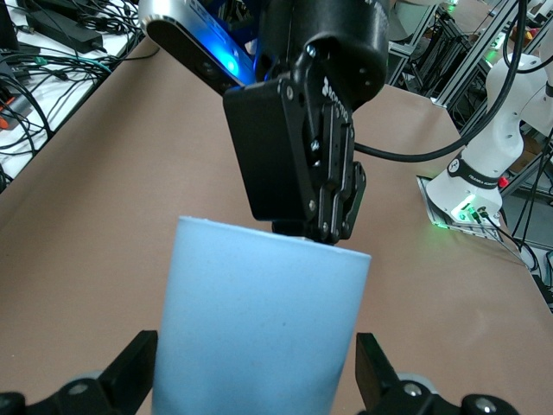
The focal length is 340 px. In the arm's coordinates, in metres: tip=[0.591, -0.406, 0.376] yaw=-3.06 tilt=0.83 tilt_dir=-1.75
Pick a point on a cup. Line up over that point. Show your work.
Cup: at (259, 328)
Where the gripper would land: (258, 337)
Offset right in the image ≈ -0.009 m
Offset up in the image ≈ -0.012 m (as if seen from straight overhead; perspective puts the point's pixel above the landing spot)
Image right, in the arm's axes = (cos(yaw), sin(yaw)) = (cos(-3.06), sin(-3.06)) = (-0.997, -0.082)
Image up, in the arm's axes = (-sin(yaw), cos(yaw)) = (0.082, -0.997)
Move = offset right · image right + offset up · image up = -0.009 · (-0.997, -0.082) + (-0.012) · (0.082, -0.997) = (0.008, 0.013) m
New position = tip + move = (0.591, -0.406) + (0.008, 0.013) = (0.599, -0.393) m
Length of the move = √(0.008² + 0.013²) = 0.015 m
Lined up already (within 0.02 m)? 0.015 < 0.02, so yes
